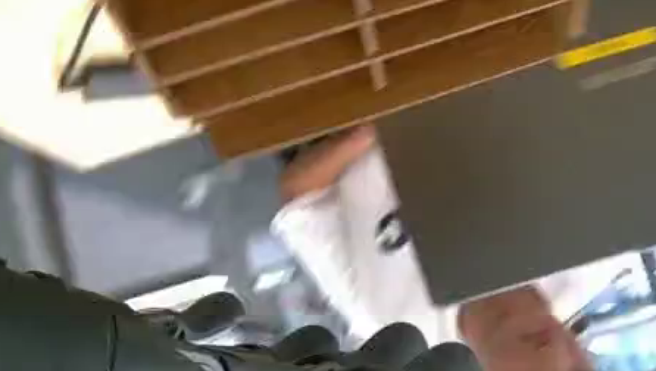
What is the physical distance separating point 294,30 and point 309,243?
0.796m

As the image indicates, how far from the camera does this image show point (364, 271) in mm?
1024

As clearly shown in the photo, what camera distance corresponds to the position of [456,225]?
1.384 ft

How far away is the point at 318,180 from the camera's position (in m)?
1.082

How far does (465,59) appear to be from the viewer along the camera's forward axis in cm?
33.6

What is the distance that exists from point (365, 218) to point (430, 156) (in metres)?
0.585

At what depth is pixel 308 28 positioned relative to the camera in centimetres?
29.3

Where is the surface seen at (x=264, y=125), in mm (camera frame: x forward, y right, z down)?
(340, -35, -32)

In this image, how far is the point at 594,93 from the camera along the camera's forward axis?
1.466ft

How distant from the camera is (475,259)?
411 mm

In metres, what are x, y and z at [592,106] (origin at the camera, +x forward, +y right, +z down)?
(0.443, 0.183, -0.055)

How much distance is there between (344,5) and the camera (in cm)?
29.4

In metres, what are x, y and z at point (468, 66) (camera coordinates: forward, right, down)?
(0.335, 0.073, -0.062)

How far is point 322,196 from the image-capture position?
42.58 inches

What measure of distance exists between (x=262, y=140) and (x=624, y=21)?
0.298m
